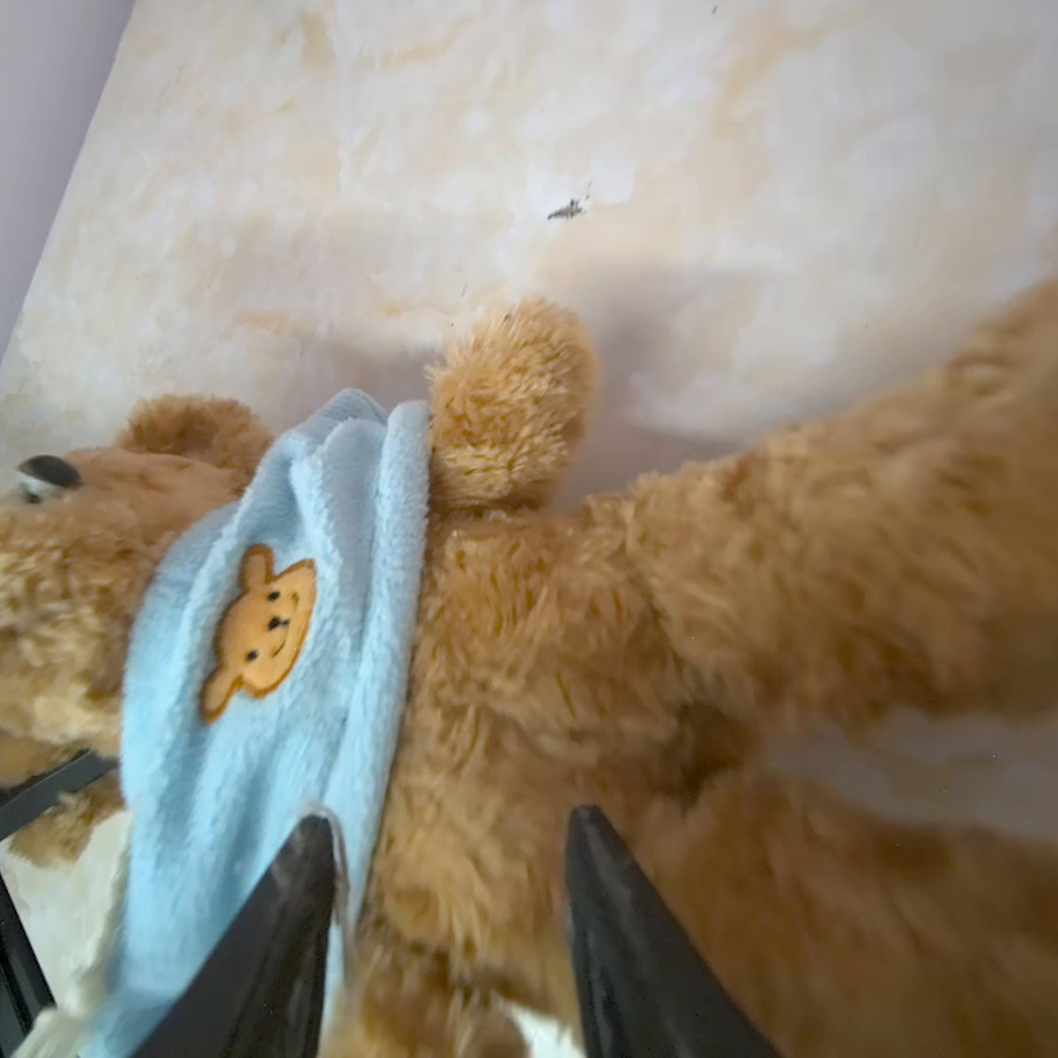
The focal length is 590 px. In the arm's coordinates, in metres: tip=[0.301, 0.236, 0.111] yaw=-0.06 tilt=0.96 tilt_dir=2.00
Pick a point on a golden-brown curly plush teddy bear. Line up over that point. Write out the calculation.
Golden-brown curly plush teddy bear: at (539, 686)
Where the gripper would land: (514, 818)
Offset right in the image ≈ 0.006 m
Offset up in the image ≈ 0.023 m
Image right, in the arm's axes = (cos(yaw), sin(yaw)) = (cos(-0.06), sin(-0.06)) = (0.998, -0.060)
Image up, in the arm's axes = (-sin(yaw), cos(yaw)) = (0.060, 0.998)
Move = offset right × image right + offset up × image up = 0.006 × (0.998, -0.060) + 0.023 × (0.060, 0.998) = (0.007, 0.023) m
Goal = tip + move = (0.301, 0.236) + (0.007, 0.023) = (0.308, 0.259) m
Length of the move = √(0.007² + 0.023²) = 0.024 m
Already lined up (within 0.02 m)? 0.024 ≥ 0.02, so no
